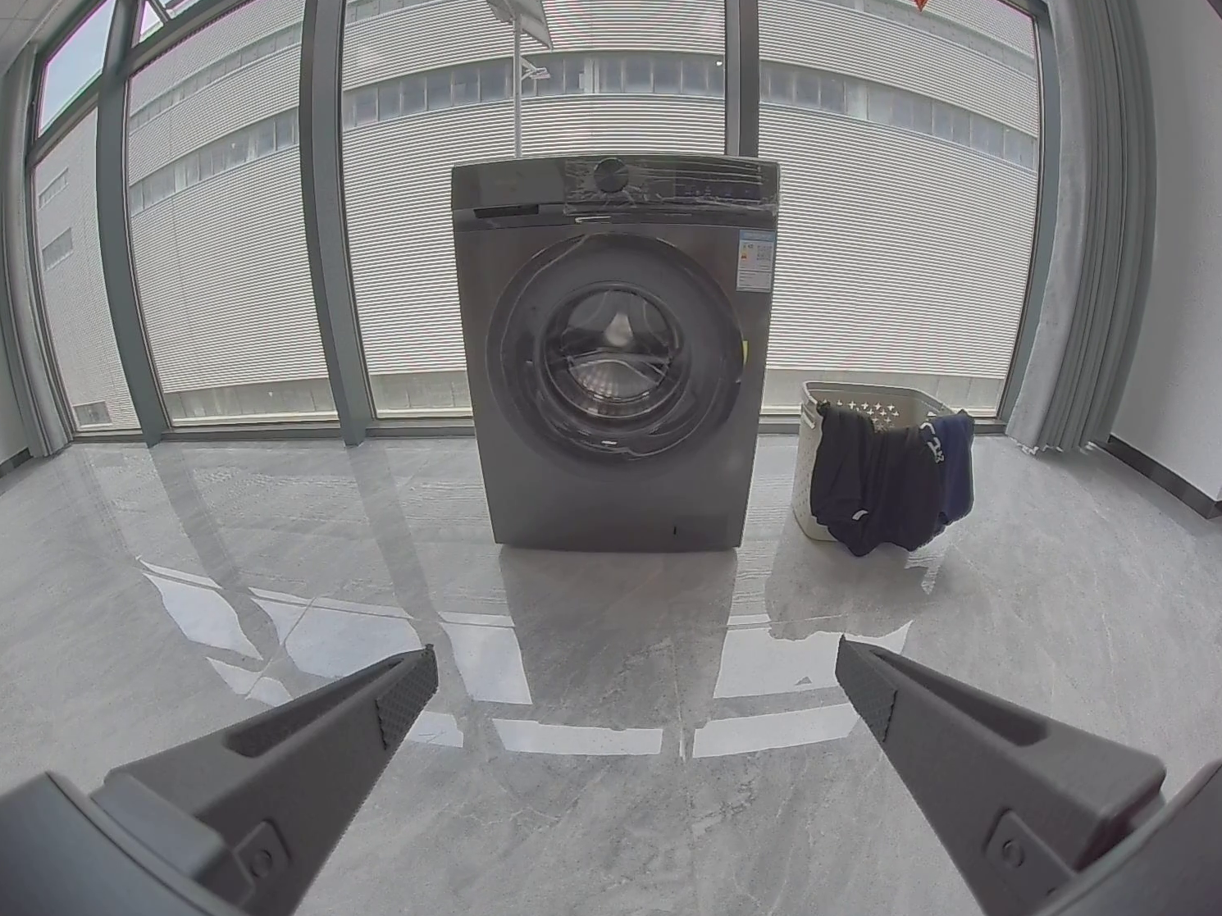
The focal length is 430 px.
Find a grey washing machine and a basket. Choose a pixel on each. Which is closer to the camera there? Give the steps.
Grey washing machine: pixel (613, 280), depth ≈ 73.8 cm
Basket: pixel (892, 407), depth ≈ 107.9 cm
Depths: 73.8 < 107.9
Closer to the camera: grey washing machine
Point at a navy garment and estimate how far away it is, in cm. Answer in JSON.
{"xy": [952, 429], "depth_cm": 82.3}
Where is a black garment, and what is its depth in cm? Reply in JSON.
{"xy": [876, 486], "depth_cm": 87.5}
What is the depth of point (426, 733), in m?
0.57
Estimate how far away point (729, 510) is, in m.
0.94
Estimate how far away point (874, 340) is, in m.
1.57
